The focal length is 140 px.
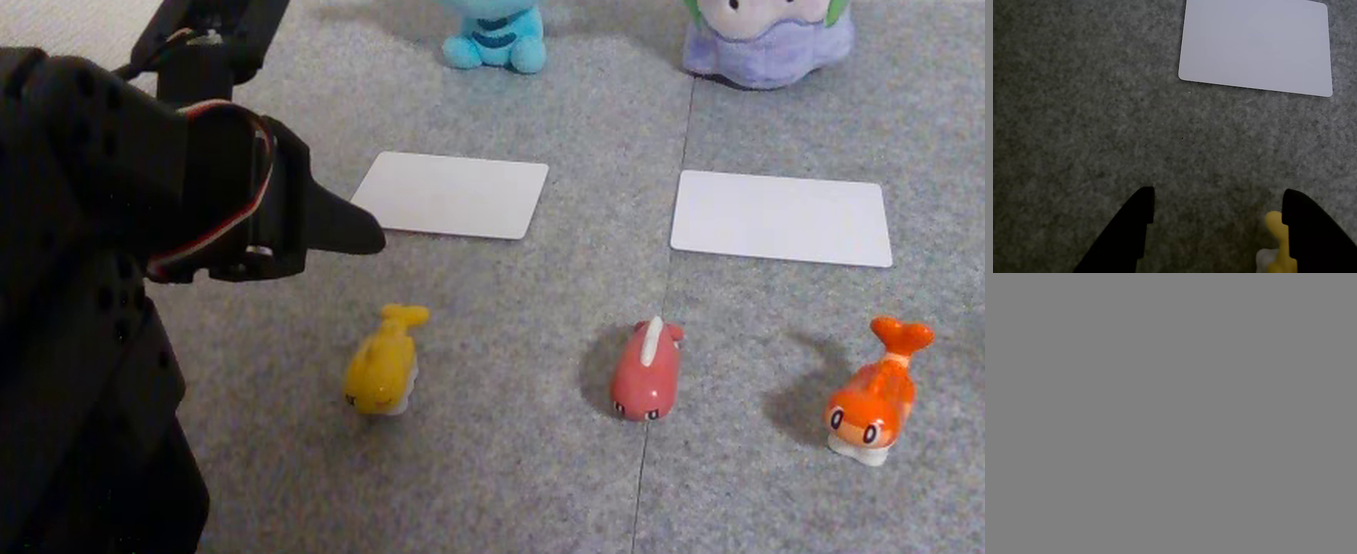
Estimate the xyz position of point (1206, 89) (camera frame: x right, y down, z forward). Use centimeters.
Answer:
(3.3, -4.3, 13.0)

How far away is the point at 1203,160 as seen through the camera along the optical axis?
12.9 centimetres

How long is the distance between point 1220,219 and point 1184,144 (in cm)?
7.7

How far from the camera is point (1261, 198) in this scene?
129 millimetres

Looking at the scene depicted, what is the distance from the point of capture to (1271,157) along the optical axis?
0.423ft

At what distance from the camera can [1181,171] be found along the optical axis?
0.424 feet

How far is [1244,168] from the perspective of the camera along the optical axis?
0.13 meters

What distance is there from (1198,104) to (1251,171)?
7.9 centimetres

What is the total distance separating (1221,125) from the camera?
129 mm

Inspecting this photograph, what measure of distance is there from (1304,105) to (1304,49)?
54mm

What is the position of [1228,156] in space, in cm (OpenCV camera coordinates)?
(5.3, 1.8, 12.9)

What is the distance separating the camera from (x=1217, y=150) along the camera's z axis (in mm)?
129

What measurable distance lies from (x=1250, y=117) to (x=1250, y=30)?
82 millimetres

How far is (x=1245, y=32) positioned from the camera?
5.14 inches

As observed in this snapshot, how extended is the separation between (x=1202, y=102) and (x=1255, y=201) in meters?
0.10

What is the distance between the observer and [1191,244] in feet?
0.42

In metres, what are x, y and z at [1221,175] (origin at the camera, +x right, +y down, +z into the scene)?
(0.047, 0.036, 0.129)

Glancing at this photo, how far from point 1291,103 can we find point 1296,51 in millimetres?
51
